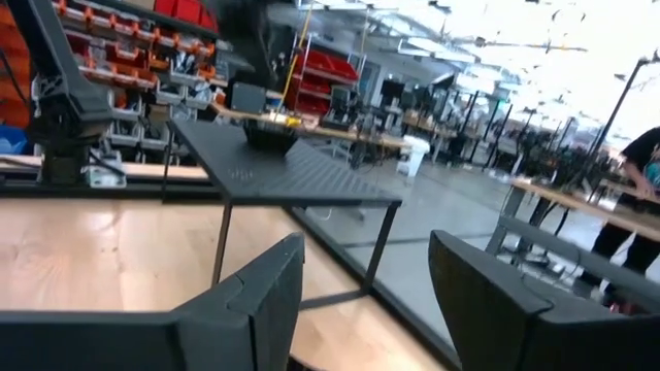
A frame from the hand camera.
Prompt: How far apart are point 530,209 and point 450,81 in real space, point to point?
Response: 2.72 meters.

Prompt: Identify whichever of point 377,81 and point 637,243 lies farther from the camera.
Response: Point 377,81.

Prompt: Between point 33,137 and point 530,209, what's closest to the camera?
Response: Point 33,137.

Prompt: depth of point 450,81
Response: 4.78 meters.

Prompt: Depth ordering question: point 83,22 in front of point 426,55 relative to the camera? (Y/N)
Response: Y.

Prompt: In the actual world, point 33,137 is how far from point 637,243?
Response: 3.13 meters.

